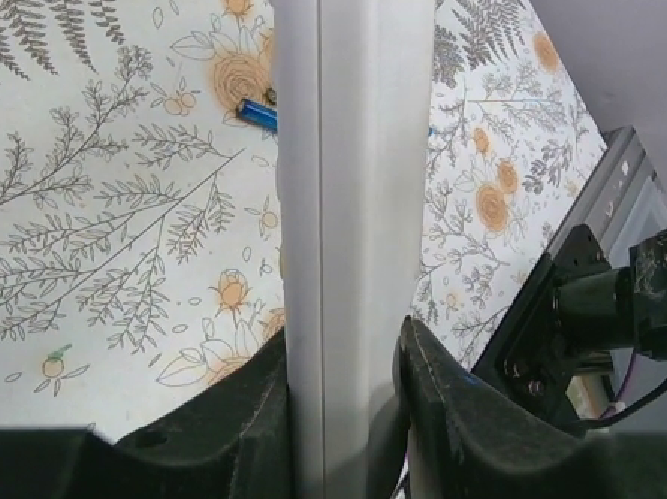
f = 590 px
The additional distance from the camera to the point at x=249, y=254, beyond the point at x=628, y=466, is 28.2 cm.
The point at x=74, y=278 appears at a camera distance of 25.7 cm.
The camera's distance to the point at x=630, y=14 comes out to 57.6 cm.
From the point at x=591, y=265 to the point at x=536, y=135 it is 12.9 cm.
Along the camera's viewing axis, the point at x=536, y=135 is 52.5 cm out.
